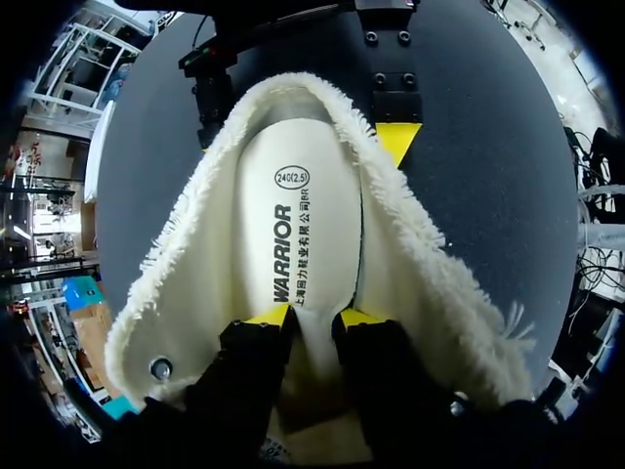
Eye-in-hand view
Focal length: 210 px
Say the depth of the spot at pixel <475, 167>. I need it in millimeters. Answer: 94 mm
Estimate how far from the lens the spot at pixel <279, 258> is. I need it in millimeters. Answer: 99 mm
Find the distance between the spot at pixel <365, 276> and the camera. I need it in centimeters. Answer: 9.6 cm
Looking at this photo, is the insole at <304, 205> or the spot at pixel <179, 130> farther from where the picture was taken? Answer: the spot at pixel <179, 130>
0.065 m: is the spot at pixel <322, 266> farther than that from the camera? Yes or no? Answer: yes
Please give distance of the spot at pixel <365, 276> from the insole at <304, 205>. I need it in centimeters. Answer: 4.5 cm
